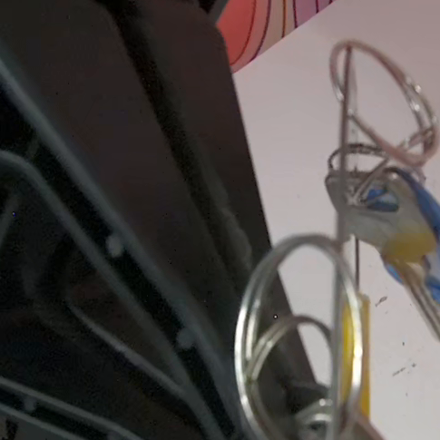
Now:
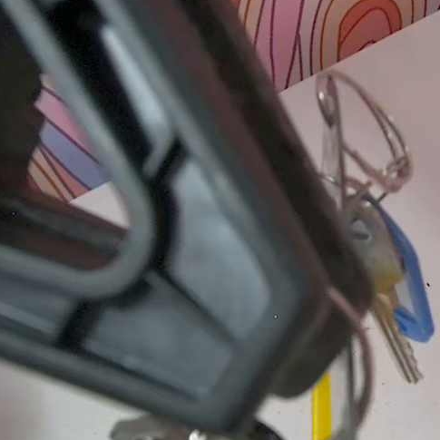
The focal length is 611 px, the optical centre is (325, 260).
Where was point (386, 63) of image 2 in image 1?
out of view
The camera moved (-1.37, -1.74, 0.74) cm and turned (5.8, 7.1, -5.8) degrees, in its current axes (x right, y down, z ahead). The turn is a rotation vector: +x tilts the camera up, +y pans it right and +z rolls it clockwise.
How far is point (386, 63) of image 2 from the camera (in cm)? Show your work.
Match in image 1: out of view, so can't triangulate
Estimated depth ~ 69.8 cm
